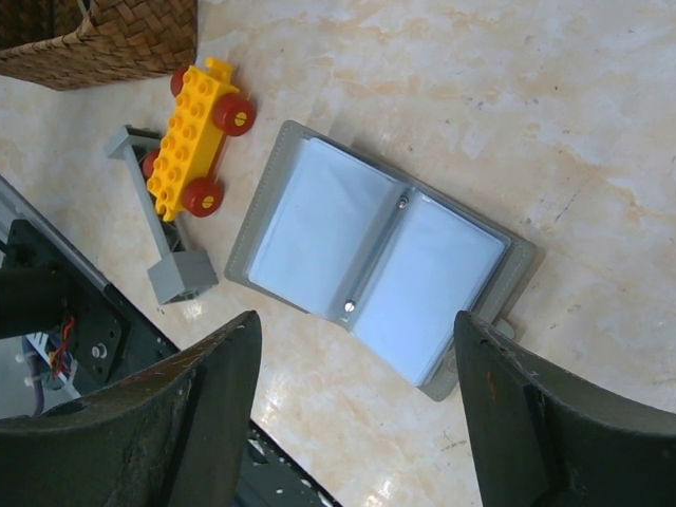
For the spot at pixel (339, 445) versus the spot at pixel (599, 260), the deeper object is the spot at pixel (339, 445).
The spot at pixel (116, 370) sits 42.3 cm from the camera.
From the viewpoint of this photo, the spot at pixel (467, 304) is 23.7 cm away.
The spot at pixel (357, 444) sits 29.8 cm from the camera.
